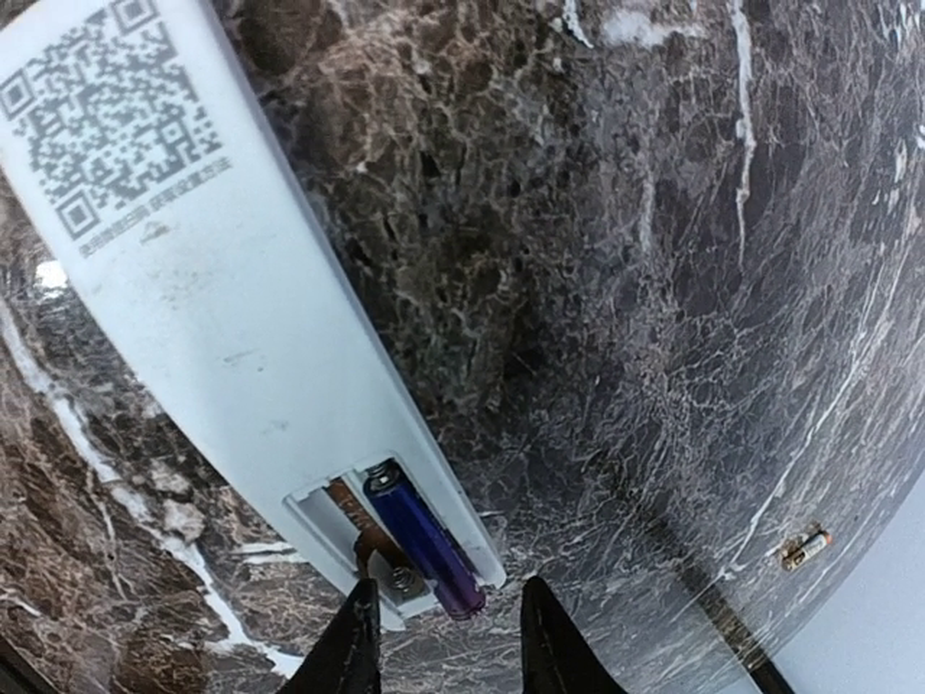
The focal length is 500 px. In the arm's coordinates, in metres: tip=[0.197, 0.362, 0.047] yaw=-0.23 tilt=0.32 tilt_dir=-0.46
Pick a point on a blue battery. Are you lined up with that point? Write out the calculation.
Blue battery: at (419, 534)
Going straight down, the gripper lands at: (438, 568)
Offset right in the image ~ -0.003 m
Offset up in the image ~ 0.010 m
Image right, in the arm's axes = (cos(yaw), sin(yaw)) = (cos(-0.23), sin(-0.23)) = (0.974, -0.228)
Image up, in the arm's axes = (-sin(yaw), cos(yaw)) = (0.228, 0.974)
Move = offset right * image right + offset up * image up = -0.003 * (0.974, -0.228) + 0.010 * (0.228, 0.974) = (-0.001, 0.010) m
Goal = tip + move = (0.197, 0.362) + (-0.001, 0.010) = (0.196, 0.372) m
Length of the move = sqrt((-0.001)**2 + 0.010**2) = 0.010 m
Lined up (within 0.02 m)? 0.010 < 0.02, so yes
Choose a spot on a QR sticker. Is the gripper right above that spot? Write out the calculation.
QR sticker: at (107, 112)
Going straight down, the gripper lands at: (438, 568)
Offset right in the image ~ -0.041 m
Offset up in the image ~ 0.094 m
Image right, in the arm's axes = (cos(yaw), sin(yaw)) = (cos(-0.23), sin(-0.23)) = (0.974, -0.228)
Image up, in the arm's axes = (-sin(yaw), cos(yaw)) = (0.228, 0.974)
Move = offset right * image right + offset up * image up = -0.041 * (0.974, -0.228) + 0.094 * (0.228, 0.974) = (-0.019, 0.101) m
Goal = tip + move = (0.197, 0.362) + (-0.019, 0.101) = (0.178, 0.463) m
Length of the move = sqrt((-0.019)**2 + 0.101**2) = 0.103 m
Lined up (within 0.02 m)? 0.103 >= 0.02, so no
